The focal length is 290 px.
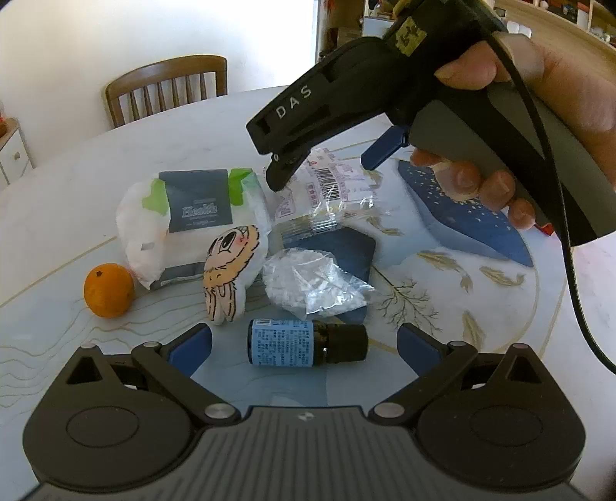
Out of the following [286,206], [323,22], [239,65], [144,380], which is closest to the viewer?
[144,380]

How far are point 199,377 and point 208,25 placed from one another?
3.826ft

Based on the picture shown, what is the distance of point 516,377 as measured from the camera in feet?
0.224

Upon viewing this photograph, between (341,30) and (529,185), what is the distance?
2.935 metres

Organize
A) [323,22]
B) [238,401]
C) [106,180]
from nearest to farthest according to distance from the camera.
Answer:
[238,401]
[106,180]
[323,22]

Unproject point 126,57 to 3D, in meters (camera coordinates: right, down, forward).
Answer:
(-0.621, -0.691, 0.674)

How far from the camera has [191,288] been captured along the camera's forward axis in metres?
0.179

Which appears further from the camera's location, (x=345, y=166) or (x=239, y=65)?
(x=239, y=65)

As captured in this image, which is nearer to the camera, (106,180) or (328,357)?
(328,357)

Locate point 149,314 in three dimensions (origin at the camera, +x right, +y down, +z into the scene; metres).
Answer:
(-0.099, 0.037, 0.163)

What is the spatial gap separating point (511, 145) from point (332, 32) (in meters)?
3.083

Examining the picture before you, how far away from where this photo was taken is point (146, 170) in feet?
0.923

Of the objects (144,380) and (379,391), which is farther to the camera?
(379,391)

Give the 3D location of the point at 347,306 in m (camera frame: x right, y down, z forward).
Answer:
(0.024, 0.028, 0.158)

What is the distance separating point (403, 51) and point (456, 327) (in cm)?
16.3

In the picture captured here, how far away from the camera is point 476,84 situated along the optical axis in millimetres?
84

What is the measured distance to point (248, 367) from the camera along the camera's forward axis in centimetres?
14.6

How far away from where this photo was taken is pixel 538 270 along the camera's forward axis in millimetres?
205

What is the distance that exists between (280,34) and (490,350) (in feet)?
4.337

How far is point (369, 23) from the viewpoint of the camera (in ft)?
6.049

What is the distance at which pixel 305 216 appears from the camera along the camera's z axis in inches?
7.54

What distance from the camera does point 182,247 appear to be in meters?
0.176
